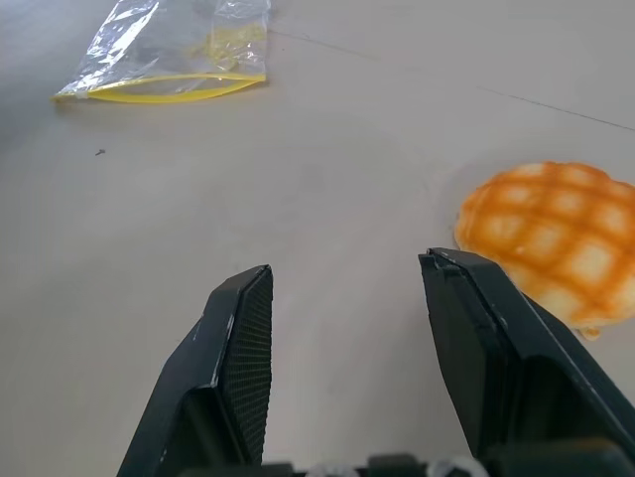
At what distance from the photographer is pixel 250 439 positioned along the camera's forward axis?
70 mm

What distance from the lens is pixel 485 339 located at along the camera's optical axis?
6.4 centimetres

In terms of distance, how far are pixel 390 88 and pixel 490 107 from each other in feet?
0.214

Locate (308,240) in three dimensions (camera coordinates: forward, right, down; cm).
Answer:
(19.6, -0.2, 0.2)

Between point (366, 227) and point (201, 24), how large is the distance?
0.849ft

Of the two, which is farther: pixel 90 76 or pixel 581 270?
pixel 90 76

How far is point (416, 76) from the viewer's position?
26.8 cm

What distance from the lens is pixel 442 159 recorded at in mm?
217

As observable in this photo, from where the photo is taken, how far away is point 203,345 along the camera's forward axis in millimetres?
67

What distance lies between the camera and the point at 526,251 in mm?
152

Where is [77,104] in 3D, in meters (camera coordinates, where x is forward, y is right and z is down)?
(0.298, -0.181, -0.102)

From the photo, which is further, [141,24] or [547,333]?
[141,24]

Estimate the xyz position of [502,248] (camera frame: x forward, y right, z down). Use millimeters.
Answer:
(158, 76, 4)

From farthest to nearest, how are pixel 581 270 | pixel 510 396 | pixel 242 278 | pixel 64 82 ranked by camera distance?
pixel 64 82, pixel 581 270, pixel 242 278, pixel 510 396

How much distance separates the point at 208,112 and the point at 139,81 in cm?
7.6

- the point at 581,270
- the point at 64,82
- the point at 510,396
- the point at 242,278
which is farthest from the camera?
the point at 64,82

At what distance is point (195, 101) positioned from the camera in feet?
0.932

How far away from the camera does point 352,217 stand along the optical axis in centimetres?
20.1

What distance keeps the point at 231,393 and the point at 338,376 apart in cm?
7.8

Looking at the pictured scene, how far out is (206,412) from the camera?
0.061 metres

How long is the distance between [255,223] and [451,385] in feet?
0.483

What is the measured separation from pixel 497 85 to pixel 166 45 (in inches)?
10.34

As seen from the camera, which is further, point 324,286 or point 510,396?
point 324,286
